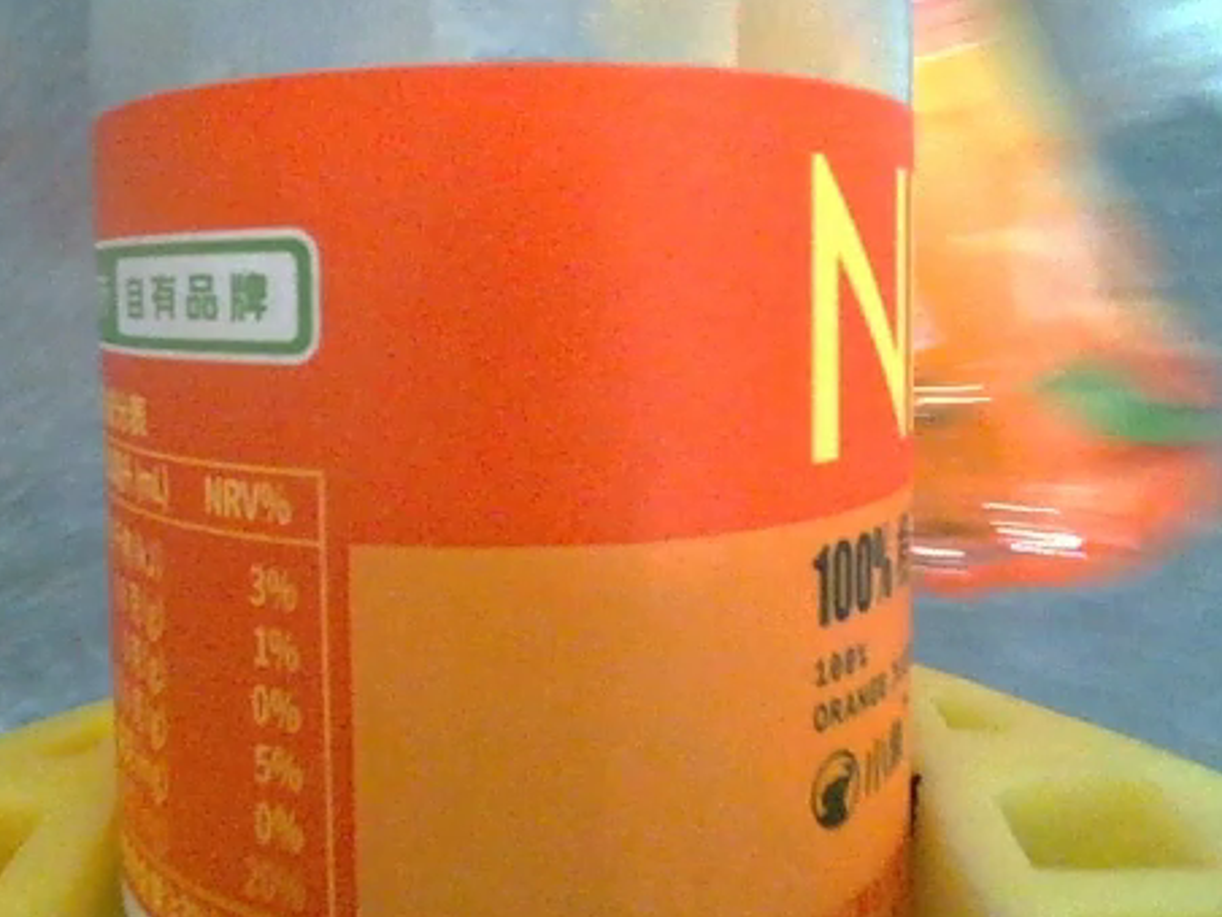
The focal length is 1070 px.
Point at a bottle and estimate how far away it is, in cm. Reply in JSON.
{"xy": [504, 9], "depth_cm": 5.7}
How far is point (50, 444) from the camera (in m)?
0.17
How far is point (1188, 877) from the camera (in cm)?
5.8
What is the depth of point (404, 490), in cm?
5.4
